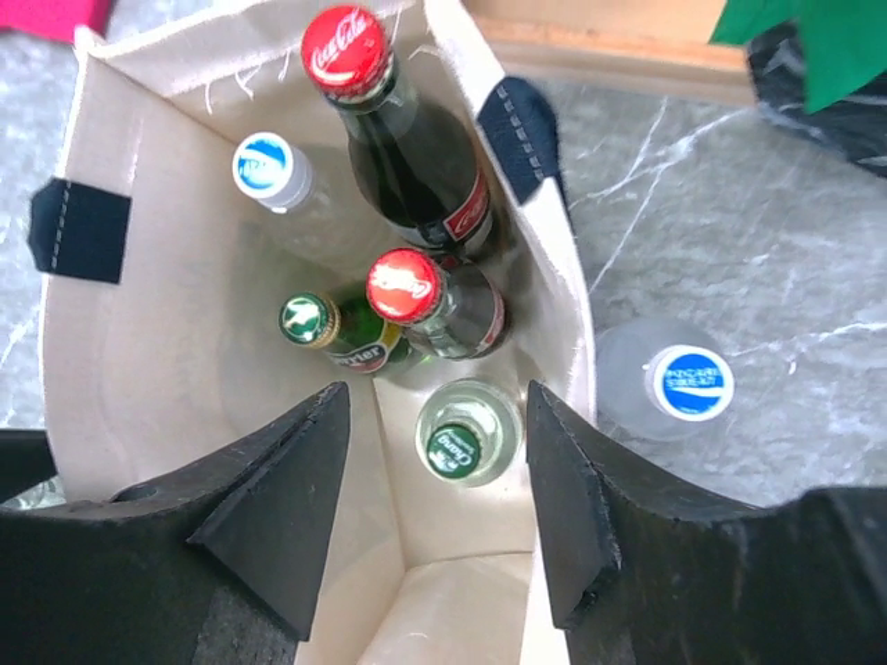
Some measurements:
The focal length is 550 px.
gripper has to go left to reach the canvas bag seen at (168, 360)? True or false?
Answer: True
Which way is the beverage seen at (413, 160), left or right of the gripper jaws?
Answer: It's left for the beverage seen at (413, 160).
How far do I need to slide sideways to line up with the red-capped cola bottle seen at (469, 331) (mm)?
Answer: Roughly 12 millimeters right.
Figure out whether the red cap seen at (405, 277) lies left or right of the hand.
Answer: The answer is left.
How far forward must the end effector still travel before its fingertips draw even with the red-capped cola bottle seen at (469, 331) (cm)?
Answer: Around 9.1 centimeters to go.
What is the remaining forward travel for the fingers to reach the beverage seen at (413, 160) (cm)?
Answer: About 11.5 centimeters along the axis.
